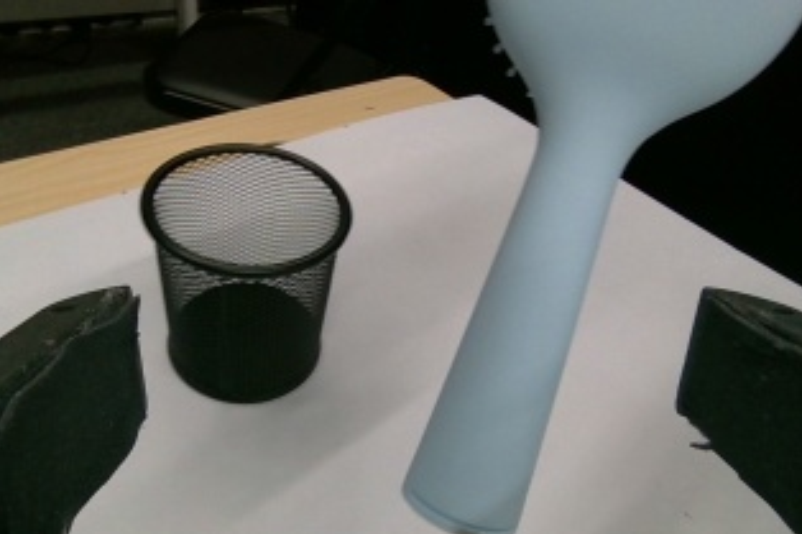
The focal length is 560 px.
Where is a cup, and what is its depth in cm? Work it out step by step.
Position in the image: (246, 208)
Edges: (233, 145), (281, 395)
Apparent span = √((281 - 233)² + (395 - 145)²) = 255 px
Physical span ≈ 12.8 cm
Distance = focal length · physical span / apparent span = 560 · 12.8 / 255 = 28.1 cm
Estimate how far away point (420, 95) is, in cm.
62.2
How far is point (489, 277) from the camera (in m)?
0.135
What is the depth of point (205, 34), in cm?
109.9
